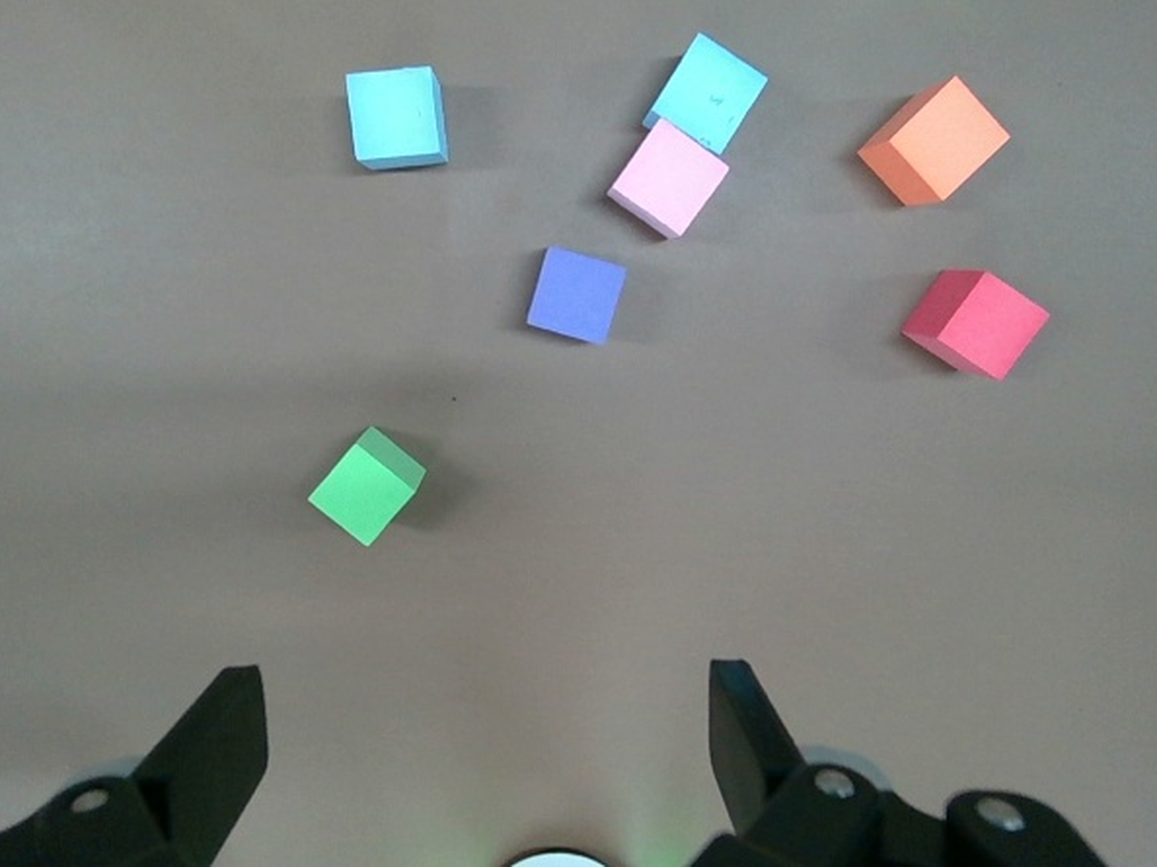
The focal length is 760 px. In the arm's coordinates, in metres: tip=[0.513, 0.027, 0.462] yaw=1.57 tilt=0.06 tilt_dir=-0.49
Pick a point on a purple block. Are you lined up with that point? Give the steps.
Purple block: at (579, 287)
Going straight down, the gripper lands at: (535, 380)
Error right in the image ≈ 0.034 m
Error up in the image ≈ 0.077 m
Image right, in the arm's axes = (cos(yaw), sin(yaw)) = (cos(1.57), sin(1.57)) = (0.001, 1.000)
Image up, in the arm's axes = (-sin(yaw), cos(yaw)) = (-1.000, 0.001)
Move = error right * image right + error up * image up = 0.034 * (0.001, 1.000) + 0.077 * (-1.000, 0.001) = (-0.077, 0.034) m
New position = tip + move = (0.513, 0.027) + (-0.077, 0.034) = (0.436, 0.061) m
Distance to move = sqrt((-0.077)^2 + 0.034^2) = 0.084 m
Lined up (within 0.02 m)? 0.084 >= 0.02, so no
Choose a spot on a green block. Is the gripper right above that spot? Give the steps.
Green block: at (367, 488)
Going straight down, the gripper lands at: (535, 380)
Error right in the image ≈ -0.123 m
Error up in the image ≈ -0.068 m
Image right, in the arm's axes = (cos(yaw), sin(yaw)) = (cos(1.57), sin(1.57)) = (0.001, 1.000)
Image up, in the arm's axes = (-sin(yaw), cos(yaw)) = (-1.000, 0.001)
Move = error right * image right + error up * image up = -0.123 * (0.001, 1.000) + (-0.068) * (-1.000, 0.001) = (0.068, -0.123) m
New position = tip + move = (0.513, 0.027) + (0.068, -0.123) = (0.581, -0.096) m
Distance to move = sqrt(0.068^2 + (-0.123)^2) = 0.141 m
Lined up (within 0.02 m)? 0.141 >= 0.02, so no
